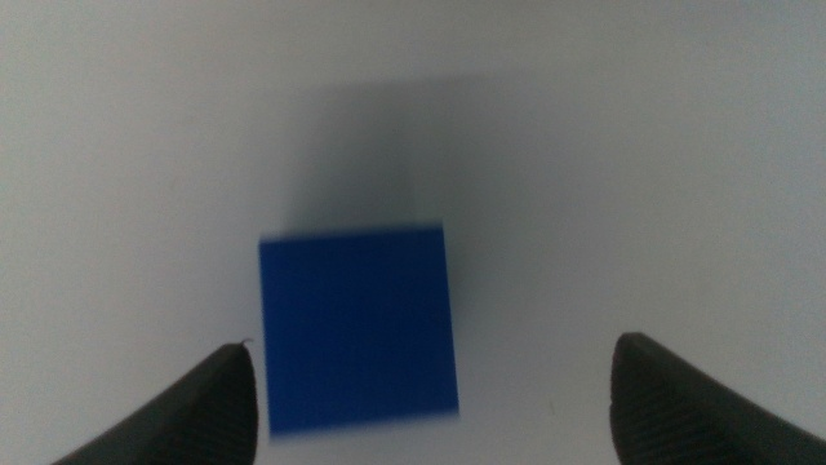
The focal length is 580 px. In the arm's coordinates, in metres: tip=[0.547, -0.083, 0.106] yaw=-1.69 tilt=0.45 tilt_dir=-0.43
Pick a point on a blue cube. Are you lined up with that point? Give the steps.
Blue cube: pixel (359, 323)
Where the gripper would land: (411, 347)
Gap right in the picture ≈ -0.014 m
Gap up in the picture ≈ 0.007 m
Picture right, in the arm's axes = (cos(yaw), sin(yaw)) = (cos(-1.69), sin(-1.69)) = (-0.119, -0.993)
Picture up, in the arm's axes = (-sin(yaw), cos(yaw)) = (0.993, -0.119)
Move = gap right × picture right + gap up × picture up = -0.014 × (-0.119, -0.993) + 0.007 × (0.993, -0.119) = (0.009, 0.013) m
Target = tip + move = (0.547, -0.083) + (0.009, 0.013) = (0.556, -0.070) m
Length of the move = √(0.009² + 0.013²) = 0.016 m
Lined up (within 0.02 m)? 0.016 < 0.02, so yes
